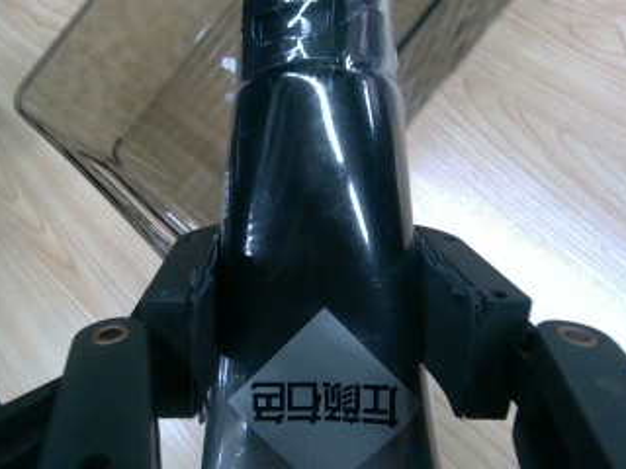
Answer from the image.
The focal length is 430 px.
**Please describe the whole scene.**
A gripper with two dark fingers is holding a shiny black bottle with a grey diamond-shaped label. Behind it, a clear see-through container sits on a light wood-grain surface. Bright light reflects off the bottle and the surface.

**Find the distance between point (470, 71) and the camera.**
Relative to the camera, point (470, 71) sits at a depth of 234 millimeters.

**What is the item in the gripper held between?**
Two dark gripper fingers

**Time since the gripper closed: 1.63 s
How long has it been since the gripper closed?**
1.63 seconds

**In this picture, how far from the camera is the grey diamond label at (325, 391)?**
Seen from the camera, the grey diamond label at (325, 391) lies at a depth of 77 millimeters.

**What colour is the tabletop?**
The tabletop is a light tan wood colour.

